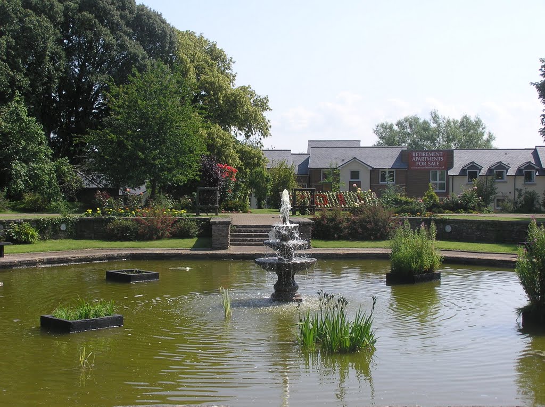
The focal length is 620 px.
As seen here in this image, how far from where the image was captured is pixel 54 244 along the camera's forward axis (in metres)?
22.7

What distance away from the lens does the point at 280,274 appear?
13328 mm

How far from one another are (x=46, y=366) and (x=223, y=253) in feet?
41.6

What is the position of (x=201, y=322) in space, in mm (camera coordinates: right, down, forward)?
(-1279, 2141, 11070)

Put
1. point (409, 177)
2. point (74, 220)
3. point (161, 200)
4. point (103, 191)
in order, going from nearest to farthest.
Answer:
point (74, 220)
point (161, 200)
point (103, 191)
point (409, 177)

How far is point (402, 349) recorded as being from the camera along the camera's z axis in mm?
9219

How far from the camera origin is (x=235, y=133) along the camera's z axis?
43781 mm

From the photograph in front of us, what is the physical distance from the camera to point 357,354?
28.9 ft

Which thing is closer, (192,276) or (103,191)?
(192,276)

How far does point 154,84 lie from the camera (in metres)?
30.0

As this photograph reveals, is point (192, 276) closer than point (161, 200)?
Yes

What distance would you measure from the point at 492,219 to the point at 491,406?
21.0 meters

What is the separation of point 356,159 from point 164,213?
121 ft

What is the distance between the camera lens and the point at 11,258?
18969 mm

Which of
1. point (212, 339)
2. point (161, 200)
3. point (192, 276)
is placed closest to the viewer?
point (212, 339)

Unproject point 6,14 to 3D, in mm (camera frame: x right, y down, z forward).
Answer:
(-14317, -10190, 33125)

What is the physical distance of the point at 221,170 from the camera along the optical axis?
3481 centimetres

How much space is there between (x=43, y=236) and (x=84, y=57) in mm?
17851

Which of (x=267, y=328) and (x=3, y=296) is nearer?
(x=267, y=328)

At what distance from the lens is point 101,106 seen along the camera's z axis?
131ft

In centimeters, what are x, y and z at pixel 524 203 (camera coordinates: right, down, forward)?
(1933, 2, 4719)

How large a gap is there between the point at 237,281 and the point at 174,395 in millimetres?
8810

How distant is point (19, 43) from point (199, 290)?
81.9 feet
